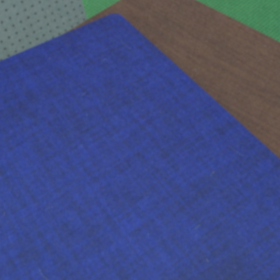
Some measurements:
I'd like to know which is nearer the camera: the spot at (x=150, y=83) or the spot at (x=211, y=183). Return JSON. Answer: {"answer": "spot at (x=211, y=183)"}
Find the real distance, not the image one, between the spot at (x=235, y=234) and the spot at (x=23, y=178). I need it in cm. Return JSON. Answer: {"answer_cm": 16.7}
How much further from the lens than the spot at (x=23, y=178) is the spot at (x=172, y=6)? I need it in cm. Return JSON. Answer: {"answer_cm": 12.5}
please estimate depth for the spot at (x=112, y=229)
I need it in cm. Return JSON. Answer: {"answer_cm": 28.3}
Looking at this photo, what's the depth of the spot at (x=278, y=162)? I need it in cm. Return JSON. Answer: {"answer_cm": 29.9}
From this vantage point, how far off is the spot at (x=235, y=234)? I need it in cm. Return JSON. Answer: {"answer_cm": 26.7}
